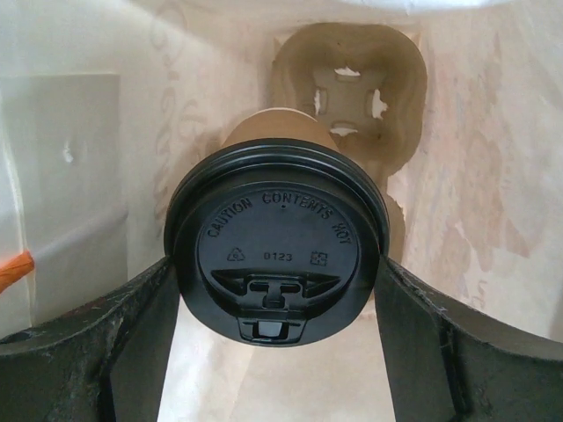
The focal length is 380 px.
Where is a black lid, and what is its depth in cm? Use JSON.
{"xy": [277, 224], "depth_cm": 13.3}
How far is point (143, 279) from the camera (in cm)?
11.6
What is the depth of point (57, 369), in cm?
6.4
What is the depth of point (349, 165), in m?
0.130
